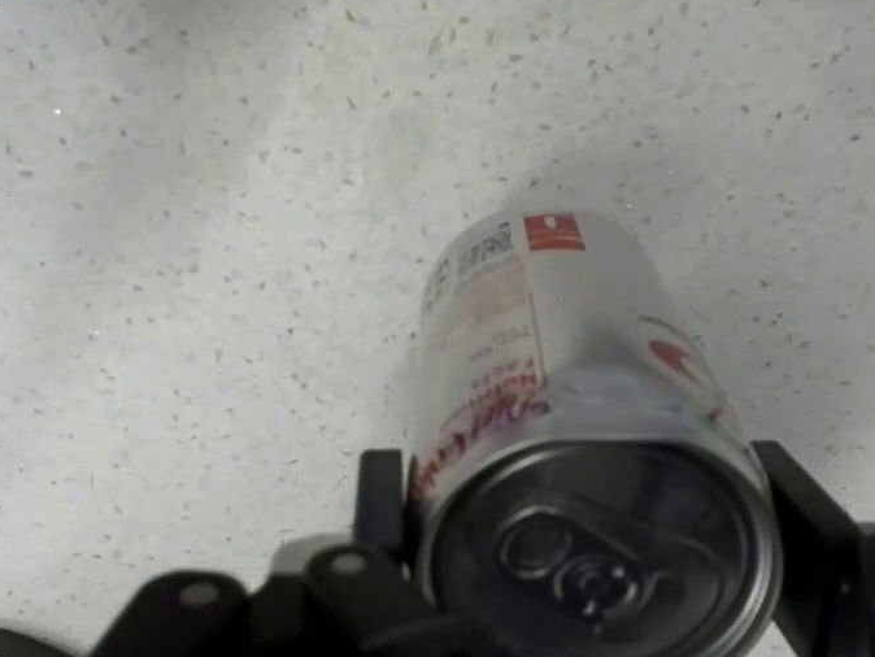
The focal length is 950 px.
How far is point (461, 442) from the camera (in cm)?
14.8
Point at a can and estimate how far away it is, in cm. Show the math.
Location: (599, 548)
Endpoints: (419, 548), (718, 385)
Span in pixels = sqrt((718 - 419)^2 + (548 - 385)^2) = 341 px
Physical span ≈ 5.5 cm
Depth = focal length * physical span / span in pixels = 950 * 5.5 / 341 = 15.3 cm
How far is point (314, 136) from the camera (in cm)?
27.0
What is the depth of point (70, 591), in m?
0.38
